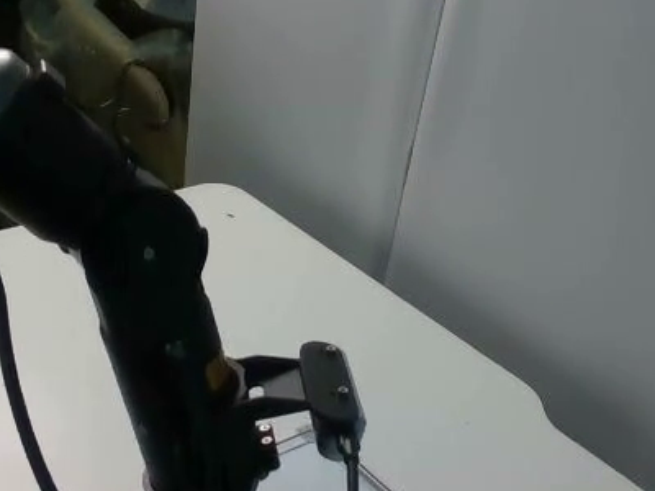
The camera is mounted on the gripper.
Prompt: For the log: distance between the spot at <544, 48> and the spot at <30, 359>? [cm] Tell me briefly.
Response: Straight line: 52.2 cm.

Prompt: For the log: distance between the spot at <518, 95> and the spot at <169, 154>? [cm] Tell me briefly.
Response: Straight line: 124.0 cm.

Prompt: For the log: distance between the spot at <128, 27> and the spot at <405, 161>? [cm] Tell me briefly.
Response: Straight line: 131.4 cm.

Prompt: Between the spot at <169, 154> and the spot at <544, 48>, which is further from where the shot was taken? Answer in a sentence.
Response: The spot at <169, 154> is further.

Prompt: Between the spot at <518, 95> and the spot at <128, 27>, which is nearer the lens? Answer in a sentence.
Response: That's the spot at <518, 95>.

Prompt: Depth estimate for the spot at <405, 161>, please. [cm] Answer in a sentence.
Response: The camera is 106.4 cm from the spot at <405, 161>.

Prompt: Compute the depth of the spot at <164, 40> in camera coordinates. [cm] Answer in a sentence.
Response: I'd say 213.0 cm.

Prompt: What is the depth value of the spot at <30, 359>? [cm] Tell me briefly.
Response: 84.4 cm, roughly.

